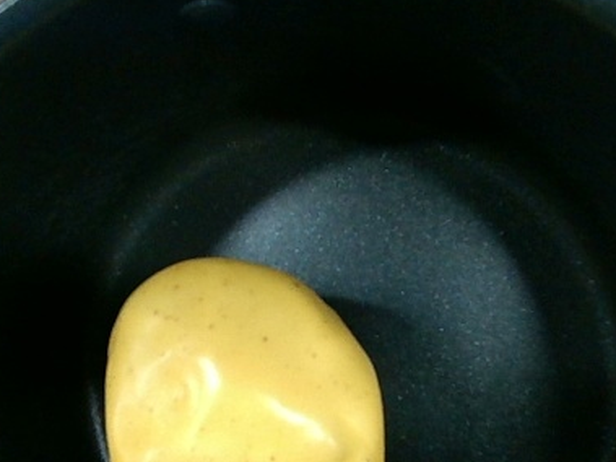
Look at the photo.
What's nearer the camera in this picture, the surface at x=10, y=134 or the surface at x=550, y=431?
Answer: The surface at x=10, y=134.
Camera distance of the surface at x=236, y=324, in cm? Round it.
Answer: ~13 cm.
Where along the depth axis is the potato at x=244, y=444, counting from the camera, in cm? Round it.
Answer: ~12 cm.
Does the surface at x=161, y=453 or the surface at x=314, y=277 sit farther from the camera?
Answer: The surface at x=314, y=277.
